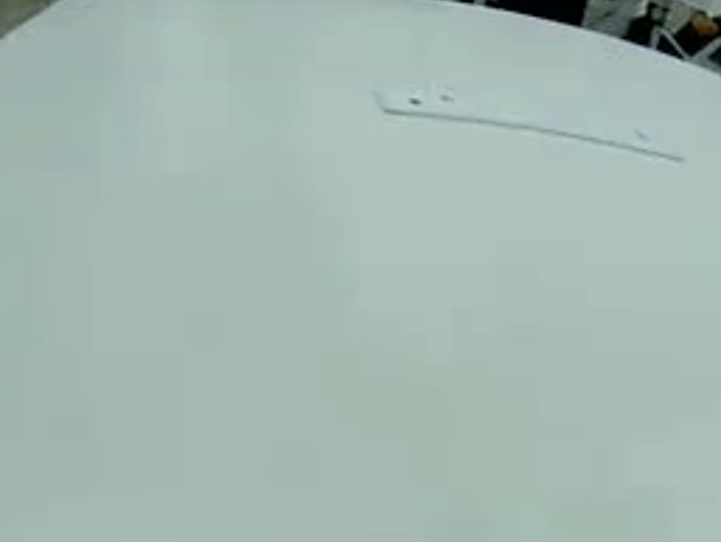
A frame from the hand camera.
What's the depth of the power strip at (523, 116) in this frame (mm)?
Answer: 462 millimeters.
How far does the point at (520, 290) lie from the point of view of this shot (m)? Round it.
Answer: 0.28 meters.
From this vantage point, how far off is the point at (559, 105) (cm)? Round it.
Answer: 50 centimeters.
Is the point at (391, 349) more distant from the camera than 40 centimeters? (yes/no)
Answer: No.
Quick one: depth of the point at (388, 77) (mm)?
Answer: 499 millimeters.
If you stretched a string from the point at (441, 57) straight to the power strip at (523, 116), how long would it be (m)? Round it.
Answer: 0.15 meters.
